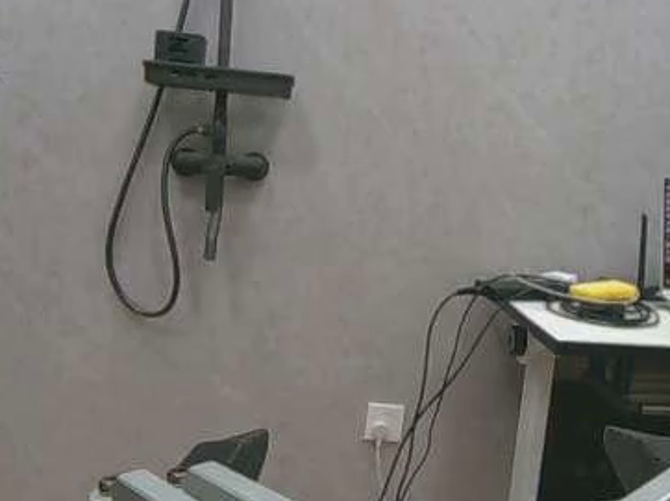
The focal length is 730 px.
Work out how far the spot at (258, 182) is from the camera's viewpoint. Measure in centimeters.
153
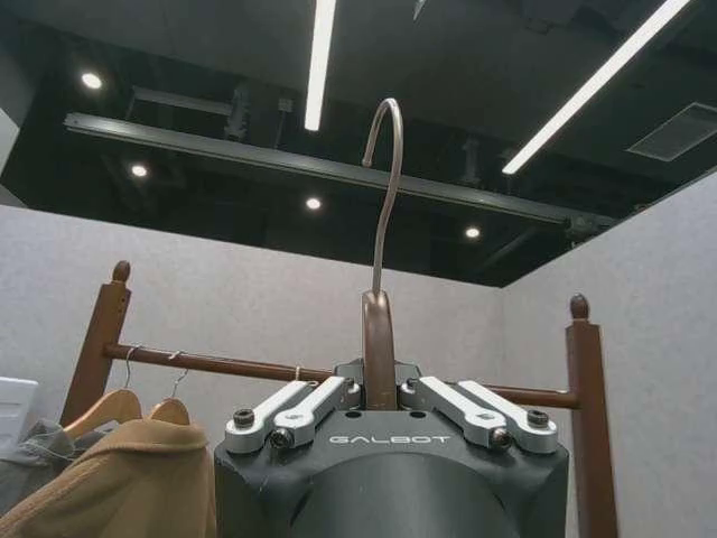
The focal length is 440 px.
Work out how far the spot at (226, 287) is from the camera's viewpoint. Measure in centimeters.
218
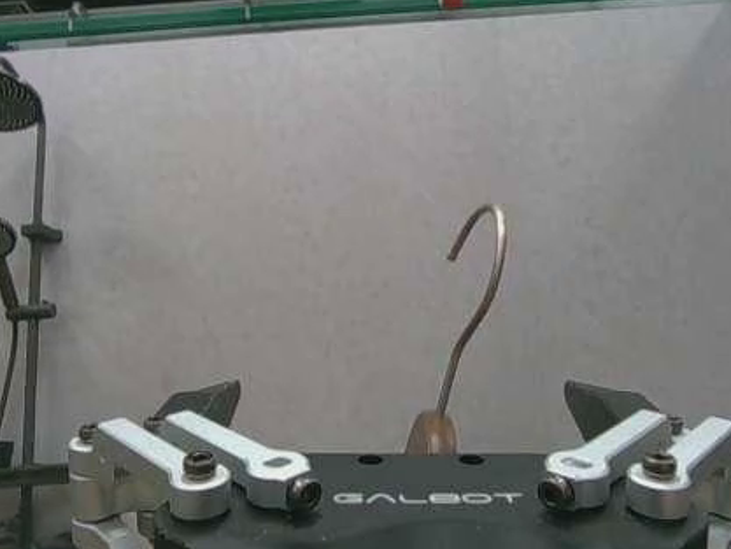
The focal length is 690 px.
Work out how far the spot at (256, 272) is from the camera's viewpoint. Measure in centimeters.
165
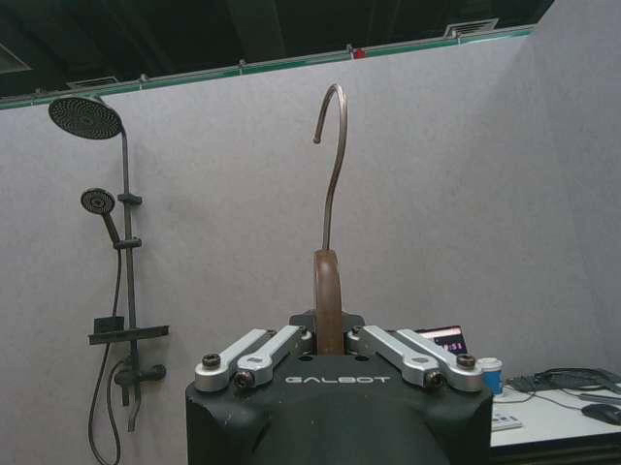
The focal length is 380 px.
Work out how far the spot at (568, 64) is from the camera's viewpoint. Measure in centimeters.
143
